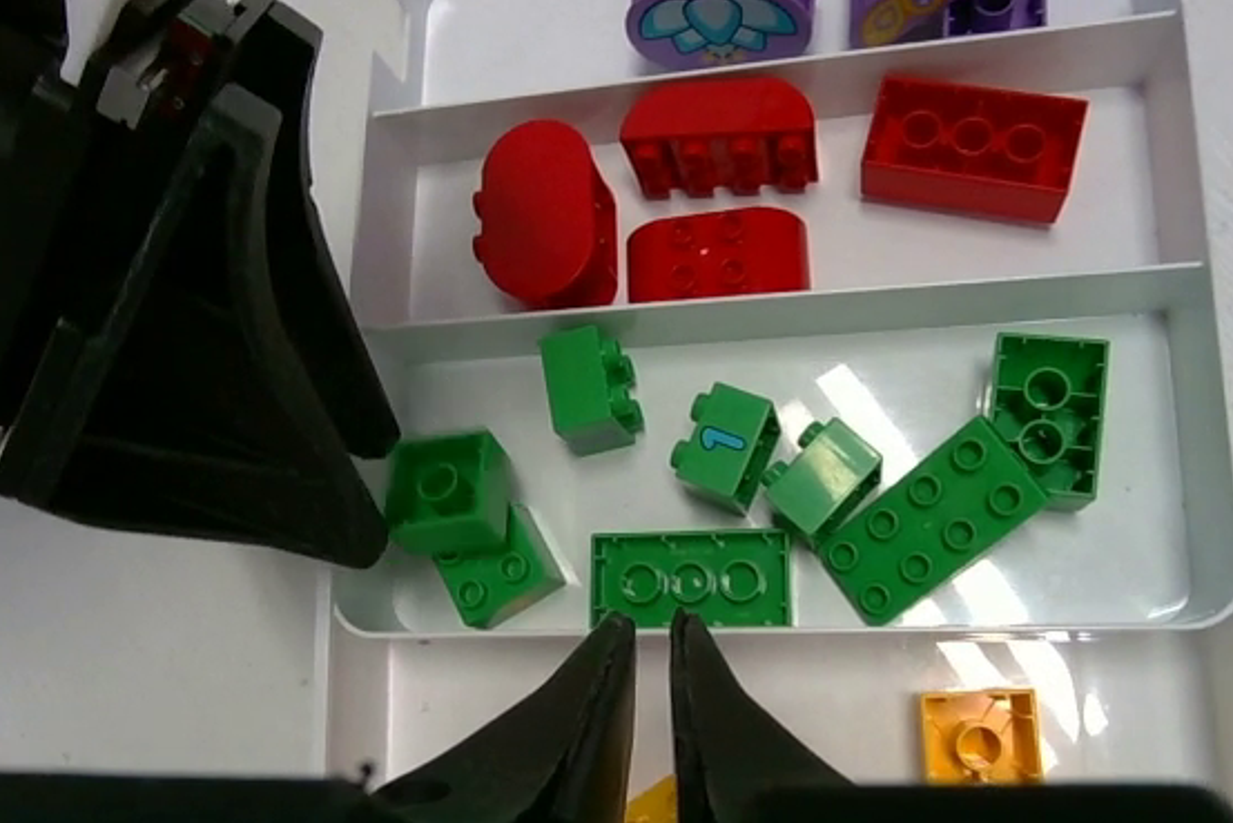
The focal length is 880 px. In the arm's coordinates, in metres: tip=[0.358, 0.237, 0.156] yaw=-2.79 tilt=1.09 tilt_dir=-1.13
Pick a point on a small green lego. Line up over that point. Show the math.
Small green lego: pixel (596, 418)
Going straight down, the gripper lands at: (741, 671)
Gap right in the image ~ -0.041 m
Gap up in the image ~ 0.076 m
Image right, in the arm's axes = (cos(yaw), sin(yaw)) = (cos(-2.79), sin(-2.79)) = (-0.939, -0.344)
Image up, in the arm's axes = (-sin(yaw), cos(yaw)) = (0.344, -0.939)
Move = gap right * image right + gap up * image up = -0.041 * (-0.939, -0.344) + 0.076 * (0.344, -0.939) = (0.065, -0.057) m
New position = tip + move = (0.358, 0.237) + (0.065, -0.057) = (0.423, 0.180) m
Distance to move = sqrt(0.065**2 + (-0.057)**2) = 0.086 m
Lined up before the move (within 0.02 m)? 0.086 >= 0.02, so no
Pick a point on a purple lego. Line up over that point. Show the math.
Purple lego: pixel (681, 27)
Going straight down, the gripper lands at: (741, 671)
Gap right in the image ~ -0.016 m
Gap up in the image ~ 0.211 m
Image right, in the arm's axes = (cos(yaw), sin(yaw)) = (cos(-2.79), sin(-2.79)) = (-0.939, -0.344)
Image up, in the arm's axes = (-sin(yaw), cos(yaw)) = (0.344, -0.939)
Move = gap right * image right + gap up * image up = -0.016 * (-0.939, -0.344) + 0.211 * (0.344, -0.939) = (0.088, -0.193) m
New position = tip + move = (0.358, 0.237) + (0.088, -0.193) = (0.446, 0.044) m
Distance to move = sqrt(0.088**2 + (-0.193)**2) = 0.212 m
Lined up before the move (within 0.02 m)? 0.212 >= 0.02, so no
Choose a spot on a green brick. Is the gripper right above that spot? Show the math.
Green brick: pixel (968, 496)
Going straight down, the gripper lands at: (741, 671)
Gap right in the image ~ 0.068 m
Gap up in the image ~ 0.049 m
Image right, in the arm's axes = (cos(yaw), sin(yaw)) = (cos(-2.79), sin(-2.79)) = (-0.939, -0.344)
Image up, in the arm's axes = (-sin(yaw), cos(yaw)) = (0.344, -0.939)
Move = gap right * image right + gap up * image up = 0.068 * (-0.939, -0.344) + 0.049 * (0.344, -0.939) = (-0.047, -0.069) m
New position = tip + move = (0.358, 0.237) + (-0.047, -0.069) = (0.311, 0.168) m
Distance to move = sqrt((-0.047)**2 + (-0.069)**2) = 0.083 m
Lined up (within 0.02 m)? 0.083 >= 0.02, so no
